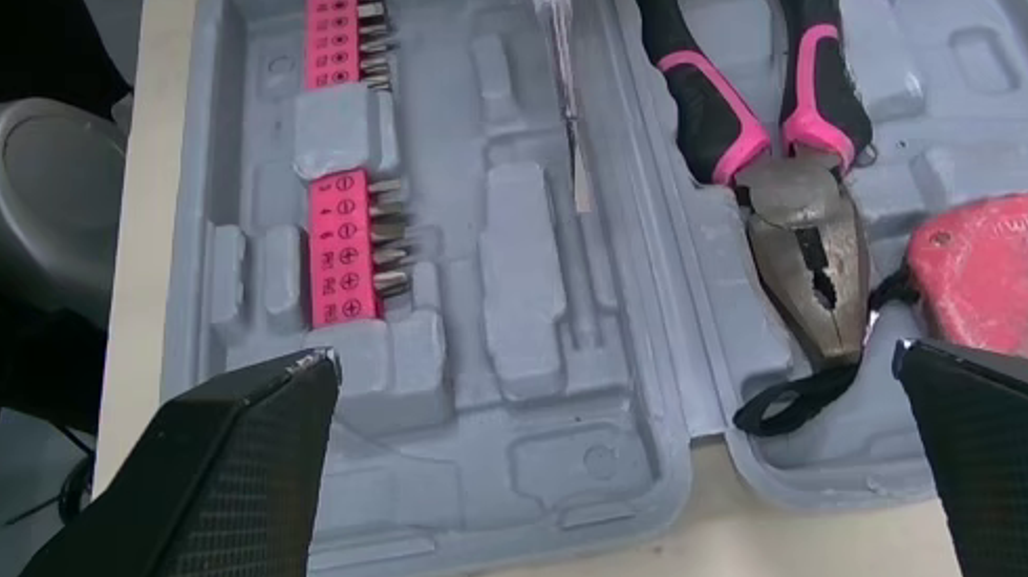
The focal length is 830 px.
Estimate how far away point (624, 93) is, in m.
0.22
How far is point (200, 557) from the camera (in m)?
0.06
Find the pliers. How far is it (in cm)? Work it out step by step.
Position in the image: (802, 221)
Endpoints: (684, 159), (862, 111)
Apparent span = sqrt((862 - 684)^2 + (159 - 111)^2) = 184 px
True span ≈ 4.7 cm
Distance = focal length * true span / apparent span = 830 * 4.7 / 184 = 21.2 cm
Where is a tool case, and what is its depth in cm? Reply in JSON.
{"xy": [527, 395], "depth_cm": 19.1}
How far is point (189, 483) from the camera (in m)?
0.06
